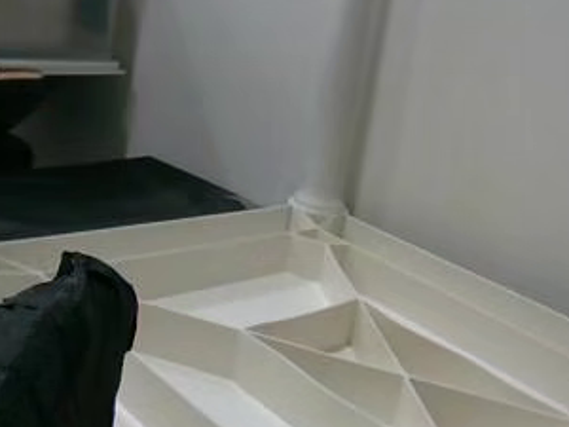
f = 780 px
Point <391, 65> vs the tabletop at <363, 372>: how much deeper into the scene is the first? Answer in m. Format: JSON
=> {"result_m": 0.229}
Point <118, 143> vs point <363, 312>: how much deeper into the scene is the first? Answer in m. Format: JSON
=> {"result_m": 0.400}
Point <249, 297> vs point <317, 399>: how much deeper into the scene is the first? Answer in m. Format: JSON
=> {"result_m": 0.135}
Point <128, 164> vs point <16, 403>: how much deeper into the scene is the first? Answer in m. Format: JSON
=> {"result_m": 0.727}
